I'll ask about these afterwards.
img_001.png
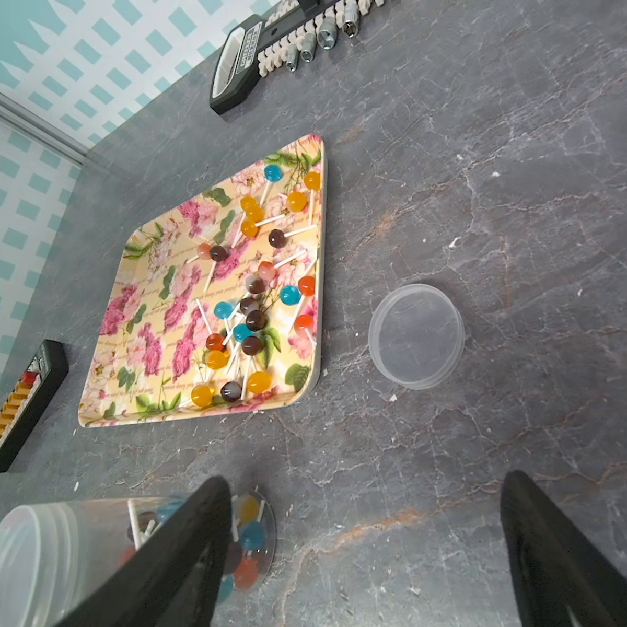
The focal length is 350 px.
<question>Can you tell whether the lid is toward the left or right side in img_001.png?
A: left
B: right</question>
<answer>B</answer>
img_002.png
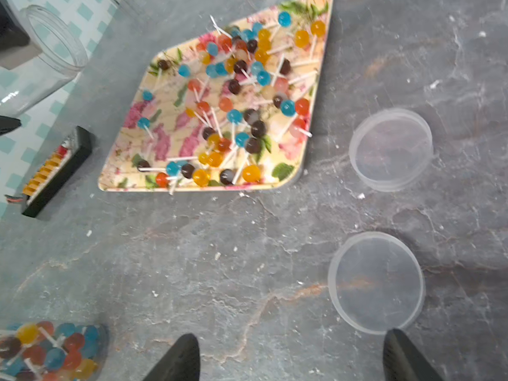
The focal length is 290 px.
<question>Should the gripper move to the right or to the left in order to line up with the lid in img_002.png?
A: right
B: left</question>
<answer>A</answer>
